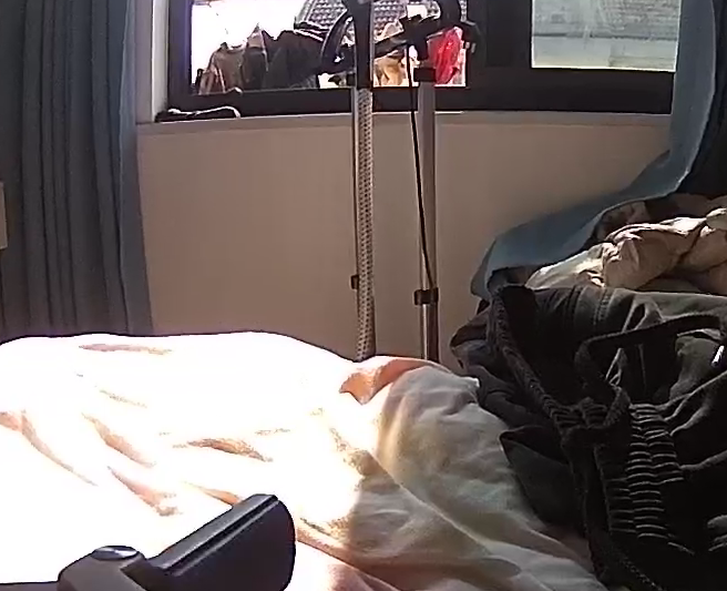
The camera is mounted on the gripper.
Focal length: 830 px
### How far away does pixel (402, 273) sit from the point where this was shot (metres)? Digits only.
1.73

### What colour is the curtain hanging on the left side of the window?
Greyish blue

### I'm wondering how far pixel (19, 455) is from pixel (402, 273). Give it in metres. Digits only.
1.26

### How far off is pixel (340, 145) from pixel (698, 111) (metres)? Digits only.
0.78

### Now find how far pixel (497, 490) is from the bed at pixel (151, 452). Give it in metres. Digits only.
0.23

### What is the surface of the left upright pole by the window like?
It is covered in a pattern of small dark dots or holes.

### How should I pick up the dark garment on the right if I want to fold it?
Hold it by its gathered waistband and lift it gently so the rest hangs straight.

